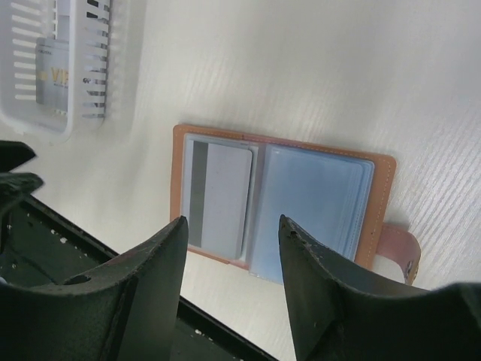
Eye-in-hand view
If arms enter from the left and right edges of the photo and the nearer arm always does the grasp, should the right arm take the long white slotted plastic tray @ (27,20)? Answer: no
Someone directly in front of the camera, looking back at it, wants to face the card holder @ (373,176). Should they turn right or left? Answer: left
